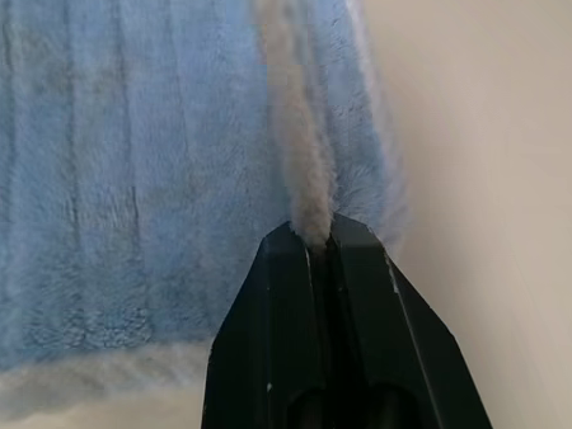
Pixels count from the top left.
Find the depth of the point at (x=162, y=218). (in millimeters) 103
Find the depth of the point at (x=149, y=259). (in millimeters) 100
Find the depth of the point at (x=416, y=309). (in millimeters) 68
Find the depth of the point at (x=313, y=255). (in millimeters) 82
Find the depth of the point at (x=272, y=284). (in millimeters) 70
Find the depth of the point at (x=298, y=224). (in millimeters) 86
